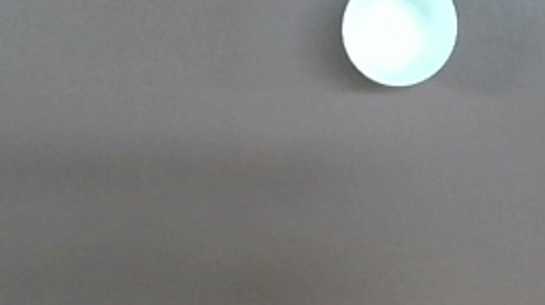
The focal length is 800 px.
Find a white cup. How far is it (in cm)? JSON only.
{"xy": [400, 19], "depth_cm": 54.3}
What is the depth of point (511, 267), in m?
0.642
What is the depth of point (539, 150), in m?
0.622
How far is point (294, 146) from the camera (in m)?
0.627
